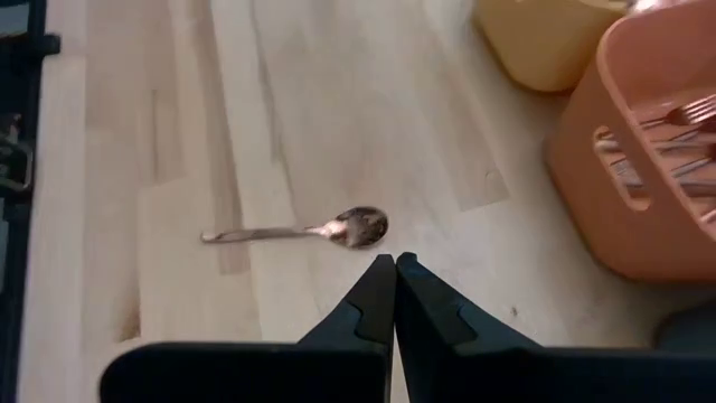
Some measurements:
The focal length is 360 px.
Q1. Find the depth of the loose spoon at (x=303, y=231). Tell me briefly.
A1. From the viewpoint of this photo, the loose spoon at (x=303, y=231) is 31.6 centimeters away.

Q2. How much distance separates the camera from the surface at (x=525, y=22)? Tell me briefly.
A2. The surface at (x=525, y=22) has a depth from the camera of 31.4 centimeters.

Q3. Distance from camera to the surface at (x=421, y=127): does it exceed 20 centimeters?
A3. yep

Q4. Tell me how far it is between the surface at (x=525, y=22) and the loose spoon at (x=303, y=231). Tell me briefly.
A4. The distance from the surface at (x=525, y=22) to the loose spoon at (x=303, y=231) is 26.6 centimeters.

